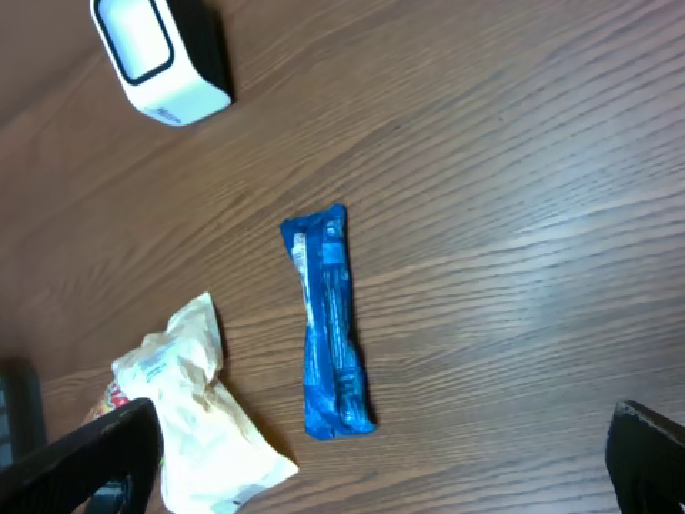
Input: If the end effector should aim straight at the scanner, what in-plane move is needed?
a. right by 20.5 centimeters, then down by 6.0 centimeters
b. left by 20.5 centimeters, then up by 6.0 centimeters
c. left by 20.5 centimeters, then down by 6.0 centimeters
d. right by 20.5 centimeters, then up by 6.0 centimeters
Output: b
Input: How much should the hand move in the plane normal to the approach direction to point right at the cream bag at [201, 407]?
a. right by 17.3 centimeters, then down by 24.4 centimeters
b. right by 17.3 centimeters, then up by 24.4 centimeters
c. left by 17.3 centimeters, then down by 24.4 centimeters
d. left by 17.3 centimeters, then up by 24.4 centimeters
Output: c
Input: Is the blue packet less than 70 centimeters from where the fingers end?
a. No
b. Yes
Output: b
